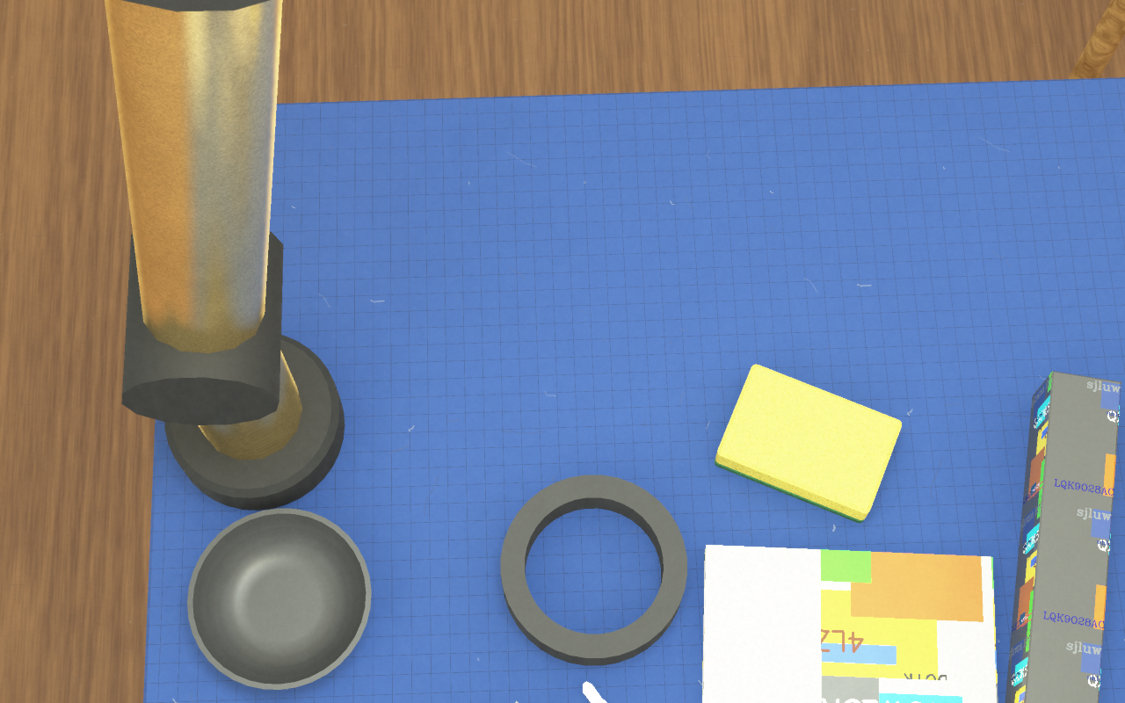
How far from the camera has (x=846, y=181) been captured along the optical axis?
109.1cm

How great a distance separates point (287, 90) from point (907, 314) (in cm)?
121.4

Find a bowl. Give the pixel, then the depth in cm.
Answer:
[279, 598], 100.2 cm

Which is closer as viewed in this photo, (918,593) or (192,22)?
(192,22)

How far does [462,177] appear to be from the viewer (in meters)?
1.092

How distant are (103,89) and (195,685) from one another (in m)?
1.278

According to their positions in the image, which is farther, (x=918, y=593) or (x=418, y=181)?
(x=418, y=181)

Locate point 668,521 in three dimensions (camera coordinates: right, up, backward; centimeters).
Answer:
(5.8, -9.4, -99.6)

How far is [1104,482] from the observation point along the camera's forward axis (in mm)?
980

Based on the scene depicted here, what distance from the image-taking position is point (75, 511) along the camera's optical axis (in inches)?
76.84

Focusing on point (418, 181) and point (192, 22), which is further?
point (418, 181)

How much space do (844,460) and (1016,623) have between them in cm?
12.8

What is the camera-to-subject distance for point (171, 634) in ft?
3.279

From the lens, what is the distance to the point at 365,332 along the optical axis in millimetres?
1059

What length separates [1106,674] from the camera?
3.257 feet

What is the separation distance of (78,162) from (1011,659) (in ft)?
4.647

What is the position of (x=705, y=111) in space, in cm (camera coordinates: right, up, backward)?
(8.7, 14.7, -110.7)

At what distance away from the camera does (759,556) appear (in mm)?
1004
